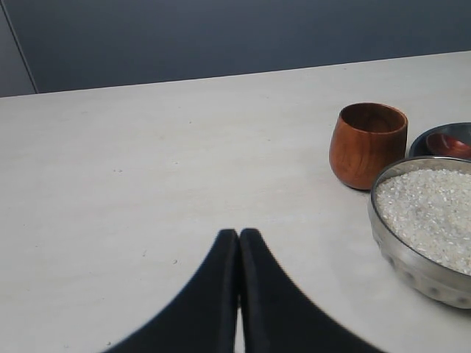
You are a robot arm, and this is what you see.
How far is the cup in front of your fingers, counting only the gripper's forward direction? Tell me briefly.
About 235 mm.

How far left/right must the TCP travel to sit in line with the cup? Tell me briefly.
Close to 127 mm right.

